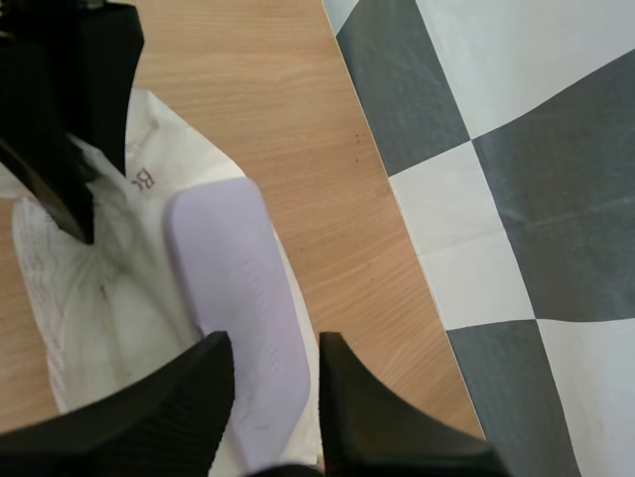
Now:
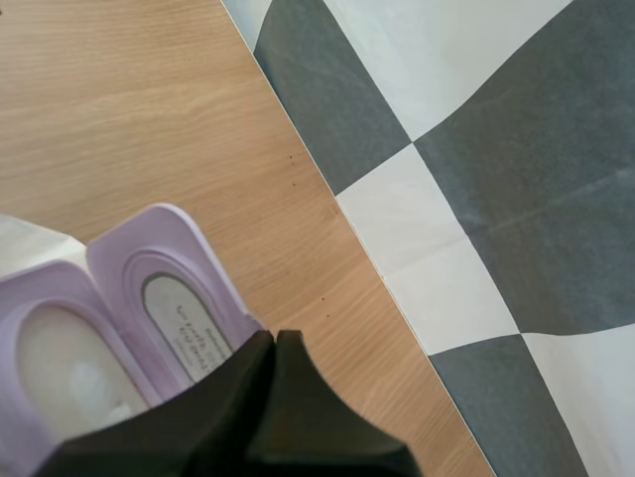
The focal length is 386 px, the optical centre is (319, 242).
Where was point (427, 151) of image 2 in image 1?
[483, 150]
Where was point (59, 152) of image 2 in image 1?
[176, 96]
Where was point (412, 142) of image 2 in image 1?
[470, 140]
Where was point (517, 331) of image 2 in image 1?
[533, 316]
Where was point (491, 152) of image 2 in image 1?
[543, 159]
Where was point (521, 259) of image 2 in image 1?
[551, 254]
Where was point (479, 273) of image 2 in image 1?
[509, 263]
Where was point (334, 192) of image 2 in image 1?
[389, 173]
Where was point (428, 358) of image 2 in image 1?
[446, 332]
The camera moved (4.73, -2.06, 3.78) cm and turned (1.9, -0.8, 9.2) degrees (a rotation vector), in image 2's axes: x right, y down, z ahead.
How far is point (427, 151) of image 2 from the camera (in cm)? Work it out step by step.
Same point in image 1: (483, 150)
Lens distortion: small
Without the rotation = (483, 150) rotated by (-1.9, 0.8, -9.2) degrees = (472, 138)
Disparity in x = 472 - 427 = 45 px
Pixels from centre = 472 - 319 = 153 px
Depth = (focal length · move right - pixels from centre · move ahead) / disparity = (386 · 4.73 - 153 · 3.78) / 45 = (1825.78 - 578.34) / 45 = 1247.44 / 45 = 27.7 cm
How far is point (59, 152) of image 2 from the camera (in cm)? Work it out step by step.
Same point in image 1: (176, 96)
Lens distortion: small
Without the rotation = (176, 96) rotated by (-1.9, 0.8, -9.2) degrees = (163, 135)
Disparity in x = 163 - 59 = 104 px
Pixels from centre = 163 - 319 = -156 px
Depth = (focal length · move right - pixels from centre · move ahead) / disparity = (386 · 4.73 - (-156) · 3.78) / 104 = (1825.78 - (-589.68)) / 104 = 2415.46 / 104 = 23.2 cm
